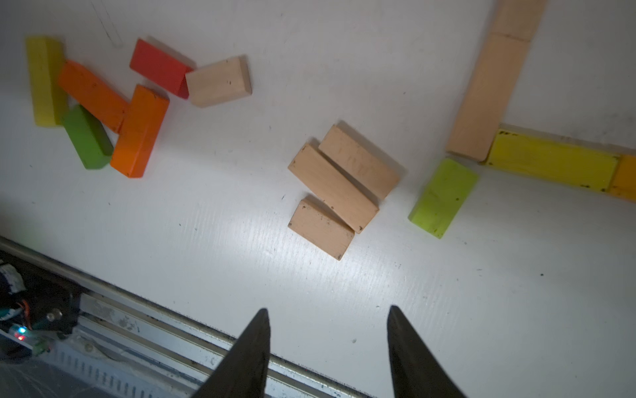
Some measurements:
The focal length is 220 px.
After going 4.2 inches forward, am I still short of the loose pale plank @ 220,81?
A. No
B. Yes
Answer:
B. Yes
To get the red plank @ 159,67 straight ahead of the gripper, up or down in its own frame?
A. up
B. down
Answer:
A. up
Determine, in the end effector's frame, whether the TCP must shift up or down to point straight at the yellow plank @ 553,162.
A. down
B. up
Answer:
B. up
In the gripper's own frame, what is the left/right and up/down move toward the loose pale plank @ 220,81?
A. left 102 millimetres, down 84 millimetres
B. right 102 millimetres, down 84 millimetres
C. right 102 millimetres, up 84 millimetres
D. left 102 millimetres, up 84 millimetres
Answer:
D. left 102 millimetres, up 84 millimetres
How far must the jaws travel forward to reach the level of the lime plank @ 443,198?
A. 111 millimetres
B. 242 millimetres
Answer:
A. 111 millimetres
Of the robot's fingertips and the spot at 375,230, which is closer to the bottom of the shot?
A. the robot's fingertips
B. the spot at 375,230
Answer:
A. the robot's fingertips
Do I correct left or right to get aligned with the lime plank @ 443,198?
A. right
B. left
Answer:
A. right
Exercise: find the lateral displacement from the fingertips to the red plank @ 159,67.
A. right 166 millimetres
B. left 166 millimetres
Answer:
B. left 166 millimetres
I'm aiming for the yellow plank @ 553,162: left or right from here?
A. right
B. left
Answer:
A. right
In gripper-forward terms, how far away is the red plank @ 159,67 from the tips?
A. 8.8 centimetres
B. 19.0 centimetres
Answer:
B. 19.0 centimetres
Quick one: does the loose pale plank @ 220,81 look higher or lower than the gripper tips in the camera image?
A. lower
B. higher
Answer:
B. higher
